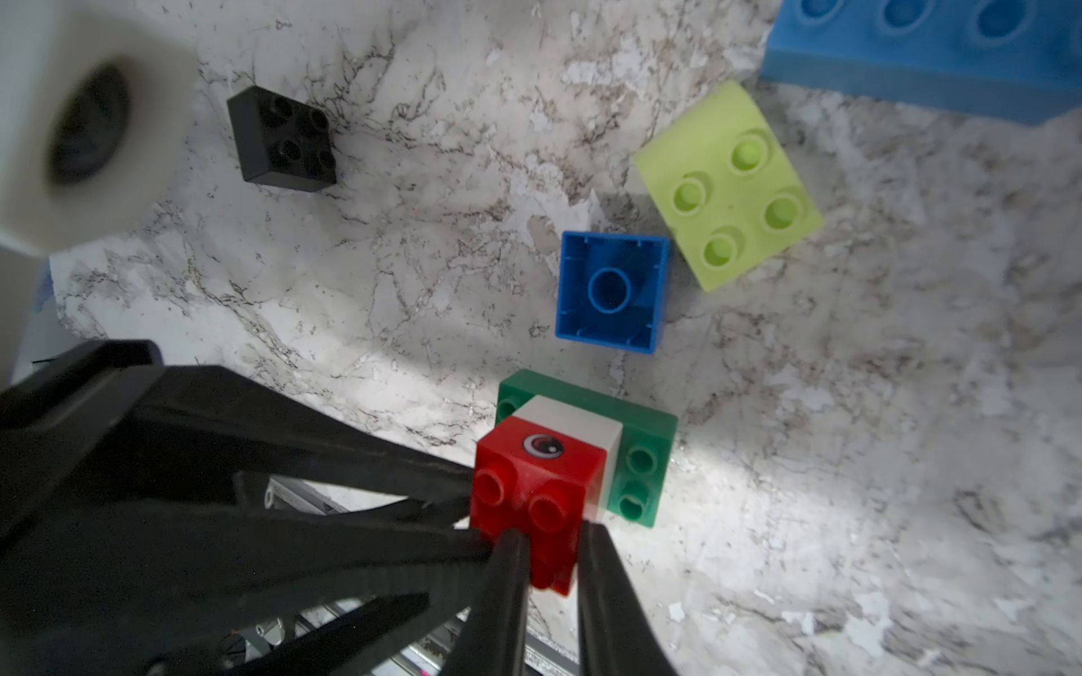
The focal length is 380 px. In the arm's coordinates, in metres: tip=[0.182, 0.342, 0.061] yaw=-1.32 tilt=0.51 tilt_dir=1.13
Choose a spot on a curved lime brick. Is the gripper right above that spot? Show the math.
Curved lime brick: pixel (730, 195)
Going straight down, the gripper lands at: (546, 551)
Error right in the image: about 0.037 m
Error up in the image: about 0.083 m
Image right, in the arm's axes = (cos(yaw), sin(yaw)) = (cos(-1.32), sin(-1.32)) = (0.248, -0.969)
Image up, in the arm's axes = (-sin(yaw), cos(yaw)) = (0.969, 0.248)
Move = error right * image right + error up * image up = 0.037 * (0.248, -0.969) + 0.083 * (0.969, 0.248) = (0.090, -0.015) m
Goal = tip + move = (0.182, 0.342) + (0.090, -0.015) = (0.272, 0.327) m
Distance to move = sqrt(0.090^2 + (-0.015)^2) = 0.091 m
Lined up (within 0.02 m)? 0.091 >= 0.02, so no
